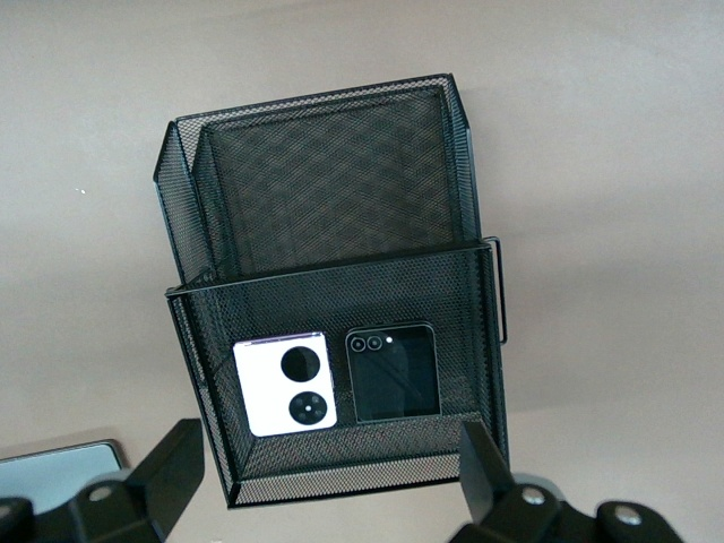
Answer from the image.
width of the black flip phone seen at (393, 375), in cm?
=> Somewhere near 6.9 centimetres.
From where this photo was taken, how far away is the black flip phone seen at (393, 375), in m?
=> The black flip phone seen at (393, 375) sits about 0.354 metres away.
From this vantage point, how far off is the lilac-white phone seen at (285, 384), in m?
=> That's 0.355 metres.
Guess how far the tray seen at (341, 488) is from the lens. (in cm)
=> Estimated at 37.9 centimetres.
